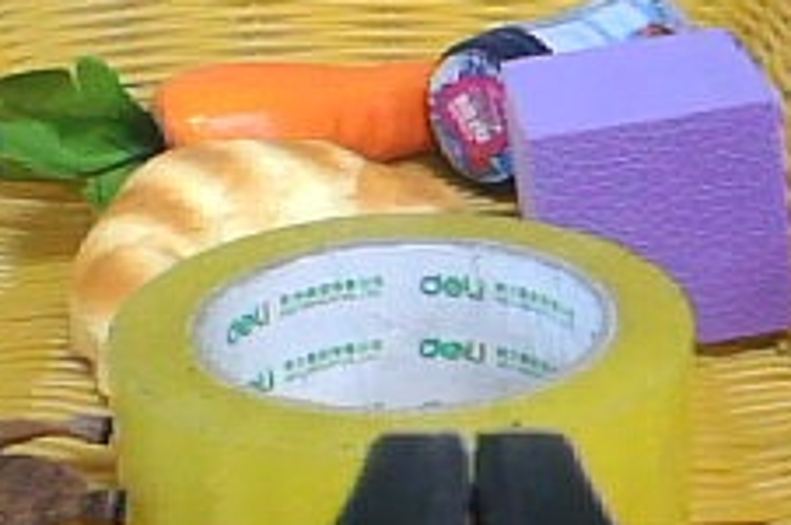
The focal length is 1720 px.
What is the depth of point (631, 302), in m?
0.327
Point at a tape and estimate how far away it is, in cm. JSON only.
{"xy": [404, 372], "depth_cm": 36.8}
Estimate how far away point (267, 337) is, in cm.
35.0
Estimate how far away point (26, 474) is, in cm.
30.4
